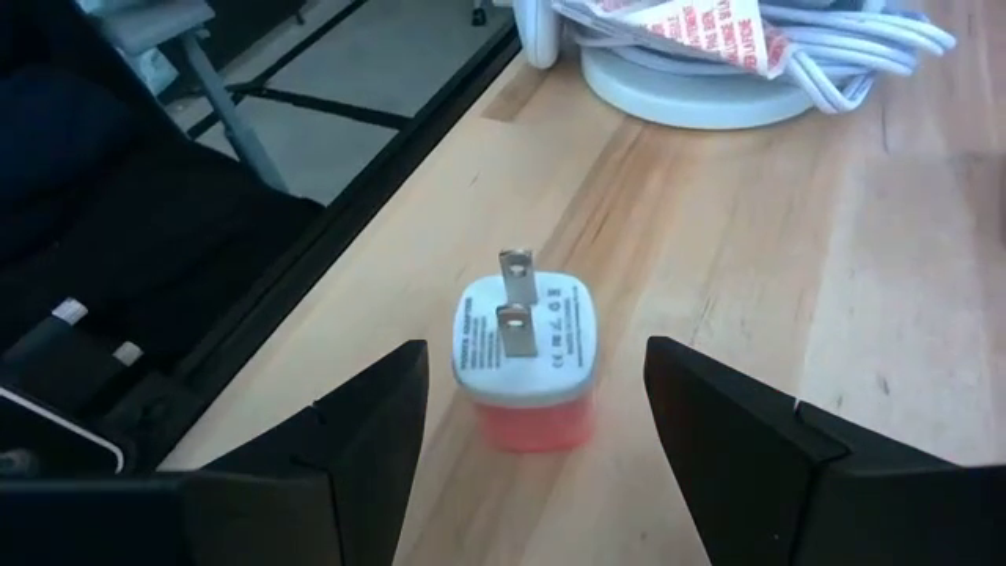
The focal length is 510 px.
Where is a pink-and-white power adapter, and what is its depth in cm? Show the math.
Pixel: (525, 319)
Edges: (453, 350), (596, 350)
Apparent size = 596 - 453 = 143 px
True size: about 2.9 cm
Distance from the camera = focal length * true size / apparent size = 510 * 2.9 / 143 = 10.3 cm
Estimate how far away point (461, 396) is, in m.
0.14
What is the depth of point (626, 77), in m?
0.20
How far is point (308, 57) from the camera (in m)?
2.06
